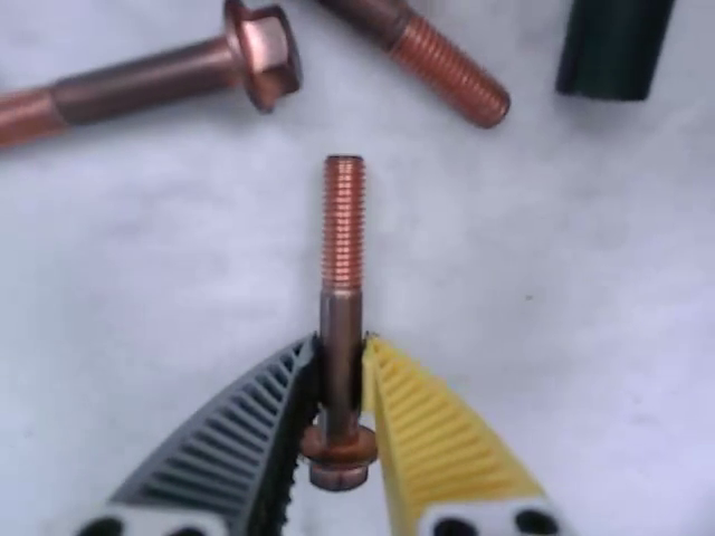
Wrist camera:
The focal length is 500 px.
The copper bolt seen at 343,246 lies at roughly 11.3 centimeters from the camera.
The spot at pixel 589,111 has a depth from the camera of 12.1 centimeters.
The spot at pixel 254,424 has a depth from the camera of 9.6 centimeters.
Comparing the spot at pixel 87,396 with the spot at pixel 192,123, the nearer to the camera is the spot at pixel 192,123.
